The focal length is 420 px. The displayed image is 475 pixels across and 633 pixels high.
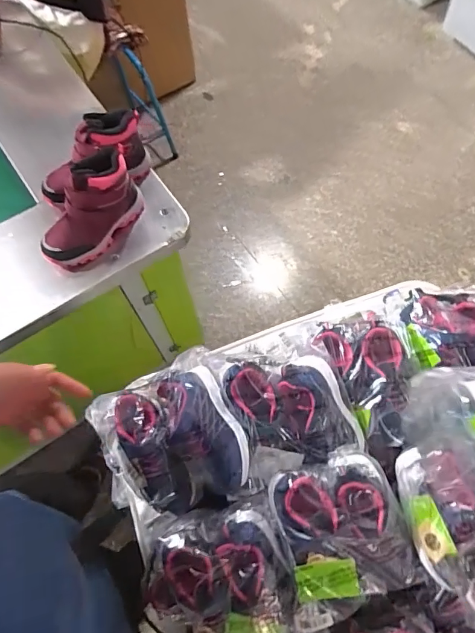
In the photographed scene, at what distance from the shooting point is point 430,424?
1.962 ft

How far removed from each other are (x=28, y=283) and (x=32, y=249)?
0.092 m

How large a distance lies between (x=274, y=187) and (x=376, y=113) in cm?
63.3

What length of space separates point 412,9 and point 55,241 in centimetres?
235.9

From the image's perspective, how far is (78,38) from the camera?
1.214m

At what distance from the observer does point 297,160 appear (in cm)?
181.4

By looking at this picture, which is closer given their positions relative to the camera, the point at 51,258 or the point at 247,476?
the point at 247,476

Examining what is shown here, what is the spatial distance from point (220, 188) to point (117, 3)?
2.166 feet

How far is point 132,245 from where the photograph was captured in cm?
89.9

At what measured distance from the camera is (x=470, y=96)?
76.95 inches

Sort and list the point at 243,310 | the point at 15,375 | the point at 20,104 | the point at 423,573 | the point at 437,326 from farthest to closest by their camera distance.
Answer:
the point at 243,310, the point at 20,104, the point at 437,326, the point at 423,573, the point at 15,375

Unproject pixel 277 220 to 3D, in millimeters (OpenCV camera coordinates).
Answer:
(166, -381, 1709)

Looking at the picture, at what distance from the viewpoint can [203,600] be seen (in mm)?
520

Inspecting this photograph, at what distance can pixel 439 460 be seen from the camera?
0.553 meters

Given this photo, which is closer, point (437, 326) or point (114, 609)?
point (114, 609)

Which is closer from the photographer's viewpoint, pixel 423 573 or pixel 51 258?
pixel 423 573

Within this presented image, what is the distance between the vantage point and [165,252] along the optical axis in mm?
869

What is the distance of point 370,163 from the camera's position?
5.956 ft

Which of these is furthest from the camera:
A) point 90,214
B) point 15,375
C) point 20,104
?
point 20,104

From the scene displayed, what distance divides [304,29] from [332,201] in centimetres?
96.6

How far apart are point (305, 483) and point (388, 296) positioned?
454 millimetres

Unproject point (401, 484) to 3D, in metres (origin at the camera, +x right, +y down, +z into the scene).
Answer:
(0.229, 0.237, 0.554)

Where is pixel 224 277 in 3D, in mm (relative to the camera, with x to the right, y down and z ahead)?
(-46, -144, 1634)
